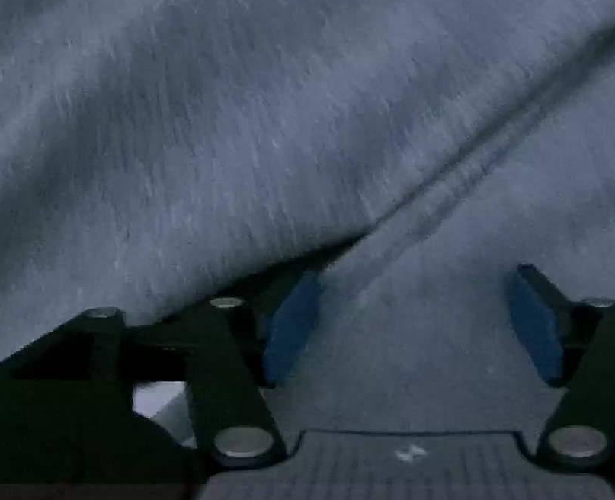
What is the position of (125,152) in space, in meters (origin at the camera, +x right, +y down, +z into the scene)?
(-0.057, -0.028, 0.170)

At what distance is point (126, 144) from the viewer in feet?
0.560

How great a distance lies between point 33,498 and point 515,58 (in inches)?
7.05

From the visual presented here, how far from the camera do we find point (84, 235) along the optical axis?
16.2 centimetres

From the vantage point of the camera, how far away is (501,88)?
0.168 m

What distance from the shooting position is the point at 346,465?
2.49 inches

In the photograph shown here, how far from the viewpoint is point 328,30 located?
183 mm

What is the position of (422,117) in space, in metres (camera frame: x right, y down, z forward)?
(0.035, -0.040, 0.168)

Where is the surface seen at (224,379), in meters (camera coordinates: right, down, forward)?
(-0.013, 0.019, 0.083)

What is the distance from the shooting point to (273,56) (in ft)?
0.592

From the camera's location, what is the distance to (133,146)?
0.560ft

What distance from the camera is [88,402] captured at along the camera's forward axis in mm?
74

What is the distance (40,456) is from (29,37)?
0.607ft

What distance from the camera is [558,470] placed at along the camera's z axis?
0.059 metres
